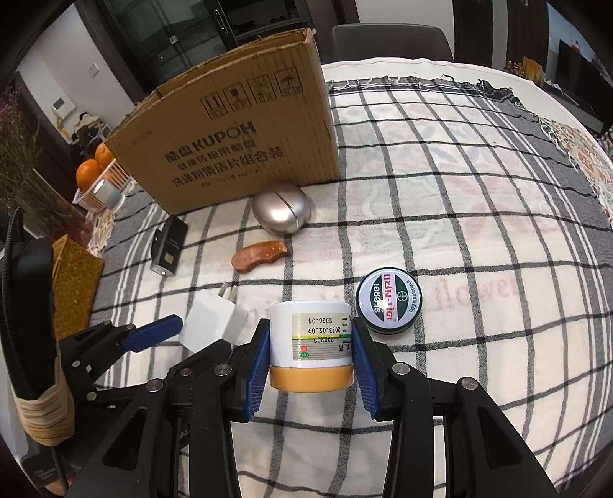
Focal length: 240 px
Input: Looking at this photo, what's the depth of point column 274, row 271, in inches? Digits only.
Output: 8.2
Input: Which lies at a shorter distance from the camera: point column 147, row 337 or point column 182, row 181?
Output: point column 147, row 337
Input: I need the actual distance from point column 147, row 337 to point column 182, row 181, not the on-screen one. Use inches. Digits only.
Output: 6.6
